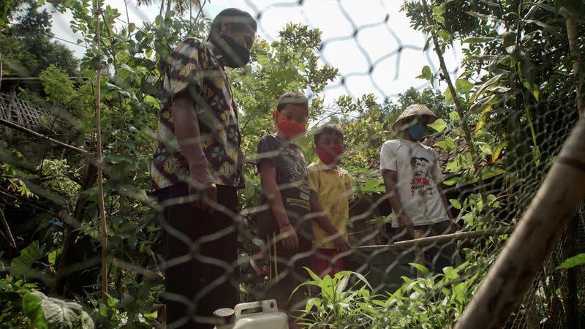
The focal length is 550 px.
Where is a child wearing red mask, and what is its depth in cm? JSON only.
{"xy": [330, 202], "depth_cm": 297.0}
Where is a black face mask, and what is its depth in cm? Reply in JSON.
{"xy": [231, 50], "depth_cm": 237.3}
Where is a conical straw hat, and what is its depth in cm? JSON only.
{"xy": [412, 114], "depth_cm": 316.0}
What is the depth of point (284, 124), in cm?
280.1
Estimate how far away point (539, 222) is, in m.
1.20
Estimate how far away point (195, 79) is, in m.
2.10
